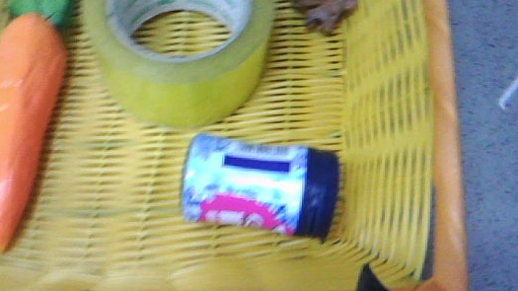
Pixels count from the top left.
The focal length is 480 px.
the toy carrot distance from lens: 28 cm
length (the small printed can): 8 cm
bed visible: no
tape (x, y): (181, 38)
